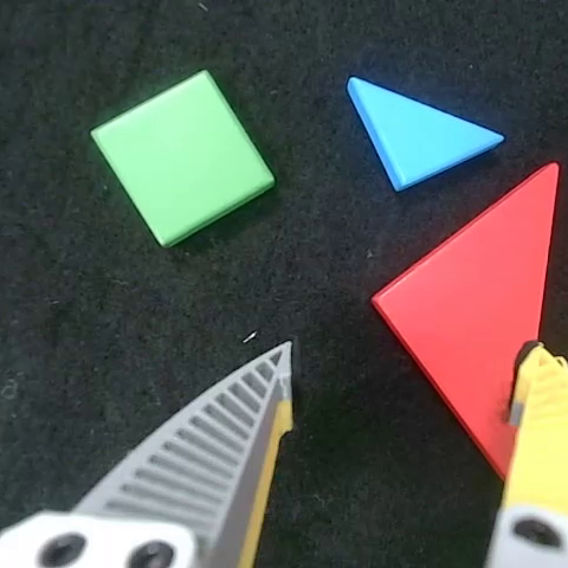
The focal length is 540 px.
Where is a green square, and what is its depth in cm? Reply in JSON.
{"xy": [182, 157], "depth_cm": 14.3}
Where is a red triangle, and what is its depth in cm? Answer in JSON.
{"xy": [482, 297], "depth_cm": 15.0}
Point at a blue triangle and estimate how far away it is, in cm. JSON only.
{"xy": [421, 133], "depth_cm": 15.2}
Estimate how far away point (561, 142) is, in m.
0.166
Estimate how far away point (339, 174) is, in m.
0.157
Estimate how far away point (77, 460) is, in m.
0.145
